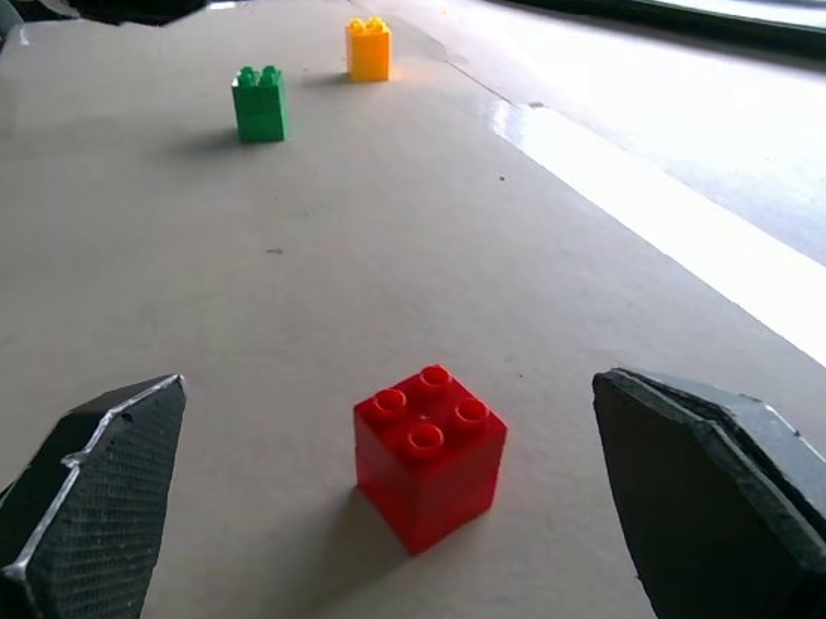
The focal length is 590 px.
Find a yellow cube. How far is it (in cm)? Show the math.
Pixel: (368, 38)
Endpoints: (368, 20), (368, 79)
Size in pixels = 79 - 20 = 59 px
True size ≈ 4.4 cm
Distance = focal length * true size / size in pixels = 590 * 4.4 / 59 = 44.0 cm
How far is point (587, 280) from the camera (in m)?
0.264
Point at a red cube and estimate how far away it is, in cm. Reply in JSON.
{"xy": [431, 438], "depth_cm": 15.4}
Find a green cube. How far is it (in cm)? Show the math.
Pixel: (258, 94)
Endpoints: (256, 74), (264, 140)
Size in pixels = sqrt((264 - 256)^2 + (140 - 74)^2) = 66 px
True size ≈ 4.1 cm
Distance = focal length * true size / size in pixels = 590 * 4.1 / 66 = 36.7 cm
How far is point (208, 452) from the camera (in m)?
0.201
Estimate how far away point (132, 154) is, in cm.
38.6
